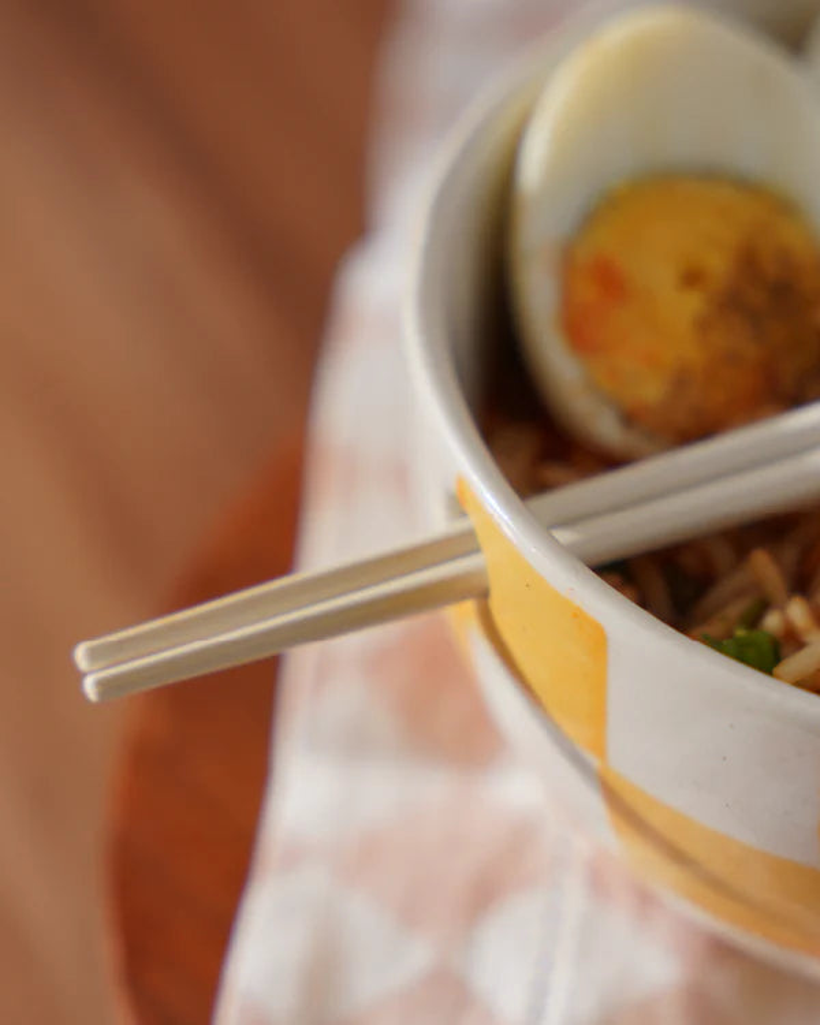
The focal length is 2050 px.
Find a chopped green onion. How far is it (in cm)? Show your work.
Pixel: (749, 648)
Edges: (703, 637), (779, 655)
Span in pixels = √((779 - 703)² + (655 - 637)²) = 78 px
Physical span ≈ 1.2 cm
Depth = focal length × physical span / span in pixels = 2050 × 1.2 / 78 = 31.5 cm
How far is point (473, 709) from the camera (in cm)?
40.0
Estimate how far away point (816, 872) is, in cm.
29.5
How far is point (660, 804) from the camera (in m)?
0.31
